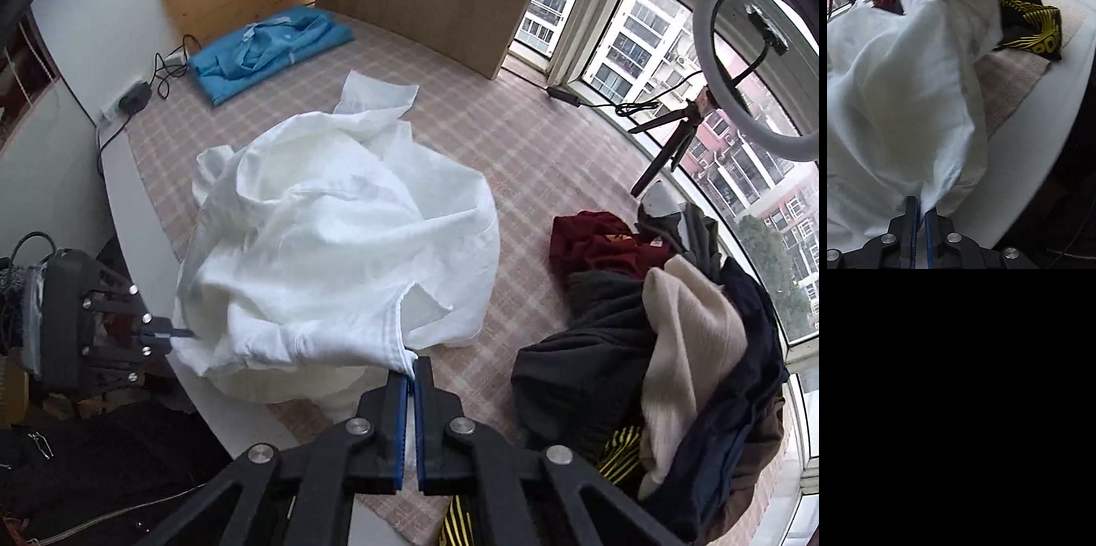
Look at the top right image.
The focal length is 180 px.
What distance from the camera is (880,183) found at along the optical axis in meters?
0.095

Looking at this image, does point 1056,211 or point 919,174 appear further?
point 1056,211

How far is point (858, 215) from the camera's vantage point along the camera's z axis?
0.093m

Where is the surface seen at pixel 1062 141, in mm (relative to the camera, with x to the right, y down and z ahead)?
(133, 5, 217)

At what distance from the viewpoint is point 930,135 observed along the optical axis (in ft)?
0.362

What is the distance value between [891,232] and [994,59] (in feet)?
0.958

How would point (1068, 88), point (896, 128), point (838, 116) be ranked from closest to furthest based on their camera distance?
point (838, 116) < point (896, 128) < point (1068, 88)

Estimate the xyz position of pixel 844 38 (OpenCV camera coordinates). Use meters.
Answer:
(-0.091, -0.085, 0.117)

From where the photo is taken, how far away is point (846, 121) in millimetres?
83

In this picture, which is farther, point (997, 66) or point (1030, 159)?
point (997, 66)

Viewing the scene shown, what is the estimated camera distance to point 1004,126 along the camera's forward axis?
221 mm

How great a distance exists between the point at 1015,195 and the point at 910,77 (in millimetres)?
149

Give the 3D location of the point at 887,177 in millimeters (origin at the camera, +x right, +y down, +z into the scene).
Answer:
(-41, 24, 95)

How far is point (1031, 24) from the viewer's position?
28.4 centimetres

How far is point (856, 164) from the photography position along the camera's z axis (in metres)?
0.090

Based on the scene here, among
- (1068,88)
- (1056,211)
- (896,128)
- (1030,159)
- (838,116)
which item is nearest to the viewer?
(838,116)

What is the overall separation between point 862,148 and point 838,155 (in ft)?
0.052

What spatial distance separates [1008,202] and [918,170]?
11.1 centimetres

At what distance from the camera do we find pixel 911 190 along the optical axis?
0.103 meters

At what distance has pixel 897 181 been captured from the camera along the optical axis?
99mm

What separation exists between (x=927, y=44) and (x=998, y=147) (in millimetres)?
140

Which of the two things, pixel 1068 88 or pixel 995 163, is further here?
pixel 1068 88

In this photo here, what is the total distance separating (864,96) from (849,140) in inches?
1.01
